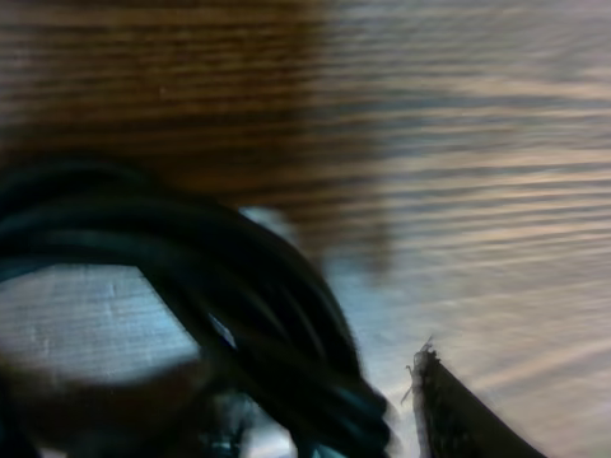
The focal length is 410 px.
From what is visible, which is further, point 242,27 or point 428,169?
point 428,169

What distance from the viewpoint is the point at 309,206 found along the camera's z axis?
92 mm

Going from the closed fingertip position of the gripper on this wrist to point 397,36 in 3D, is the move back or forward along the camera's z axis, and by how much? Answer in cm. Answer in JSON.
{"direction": "back", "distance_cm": 2.0}

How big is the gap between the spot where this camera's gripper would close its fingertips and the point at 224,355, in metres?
0.026

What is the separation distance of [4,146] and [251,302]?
0.054m

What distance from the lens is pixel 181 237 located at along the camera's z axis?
0.086 meters

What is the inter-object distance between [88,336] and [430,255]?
0.085m

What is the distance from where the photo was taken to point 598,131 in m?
0.093

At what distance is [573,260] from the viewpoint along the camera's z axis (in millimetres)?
115

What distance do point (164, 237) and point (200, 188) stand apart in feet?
0.039

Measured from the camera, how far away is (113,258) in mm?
88

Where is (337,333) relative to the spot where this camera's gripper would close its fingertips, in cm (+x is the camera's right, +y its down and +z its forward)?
(0.1, -0.8, 0.5)

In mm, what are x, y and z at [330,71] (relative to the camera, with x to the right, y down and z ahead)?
(5, -29, 77)

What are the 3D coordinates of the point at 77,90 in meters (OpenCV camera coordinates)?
(-0.038, -0.023, 0.073)

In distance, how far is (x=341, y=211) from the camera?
9.4 centimetres

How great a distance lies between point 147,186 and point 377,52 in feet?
0.166

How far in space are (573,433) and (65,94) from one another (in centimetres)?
22.3

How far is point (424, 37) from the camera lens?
0.076 m

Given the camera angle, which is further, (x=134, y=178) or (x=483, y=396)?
(x=483, y=396)

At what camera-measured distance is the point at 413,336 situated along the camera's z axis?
0.121 m

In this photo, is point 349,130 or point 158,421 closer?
point 349,130

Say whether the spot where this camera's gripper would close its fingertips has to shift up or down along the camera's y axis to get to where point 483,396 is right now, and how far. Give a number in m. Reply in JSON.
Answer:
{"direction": "down", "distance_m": 0.027}

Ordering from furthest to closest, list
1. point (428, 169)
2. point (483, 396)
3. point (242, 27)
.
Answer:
1. point (483, 396)
2. point (428, 169)
3. point (242, 27)

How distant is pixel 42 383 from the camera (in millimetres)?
107

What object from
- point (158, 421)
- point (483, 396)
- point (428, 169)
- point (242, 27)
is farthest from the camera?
point (483, 396)

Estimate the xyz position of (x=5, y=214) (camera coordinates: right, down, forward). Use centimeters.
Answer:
(-5.4, -0.3, 7.9)

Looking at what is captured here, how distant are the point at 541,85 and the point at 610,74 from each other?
17 millimetres
